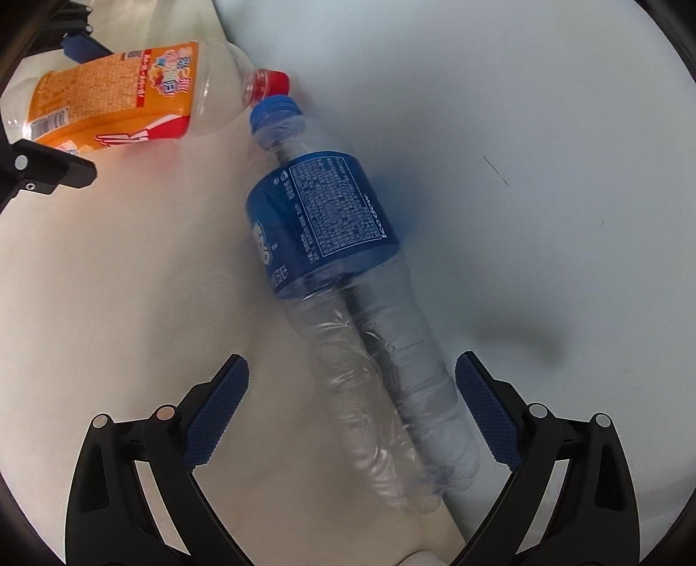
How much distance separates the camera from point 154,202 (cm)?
11.1 centimetres
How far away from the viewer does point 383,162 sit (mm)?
150 millimetres
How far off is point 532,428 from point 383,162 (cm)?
15.3 centimetres
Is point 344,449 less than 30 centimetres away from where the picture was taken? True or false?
True
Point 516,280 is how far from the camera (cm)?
11.5 centimetres
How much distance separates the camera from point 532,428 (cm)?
5.6 centimetres
